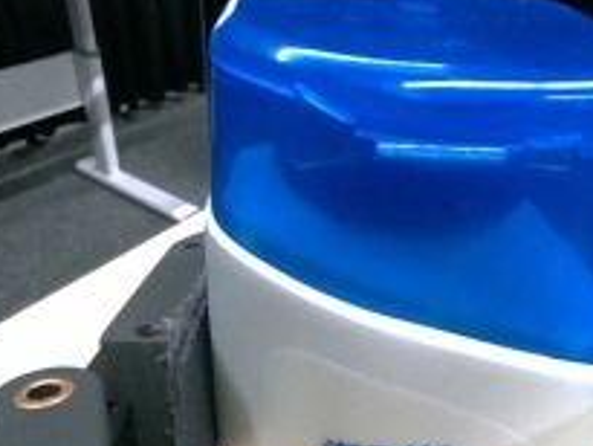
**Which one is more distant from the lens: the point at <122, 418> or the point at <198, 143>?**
the point at <198, 143>

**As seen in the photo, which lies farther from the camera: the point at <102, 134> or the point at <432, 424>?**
the point at <102, 134>

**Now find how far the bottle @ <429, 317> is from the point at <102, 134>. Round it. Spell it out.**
one hundred eighty-six centimetres

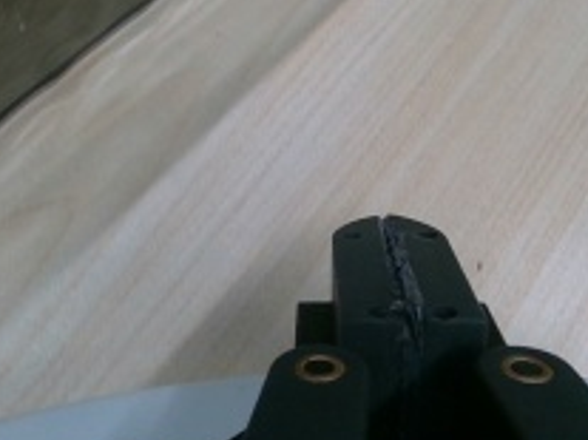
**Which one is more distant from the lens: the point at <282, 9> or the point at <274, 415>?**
the point at <282, 9>

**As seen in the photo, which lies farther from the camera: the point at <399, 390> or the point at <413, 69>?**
the point at <413, 69>

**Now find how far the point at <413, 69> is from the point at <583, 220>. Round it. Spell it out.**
five centimetres

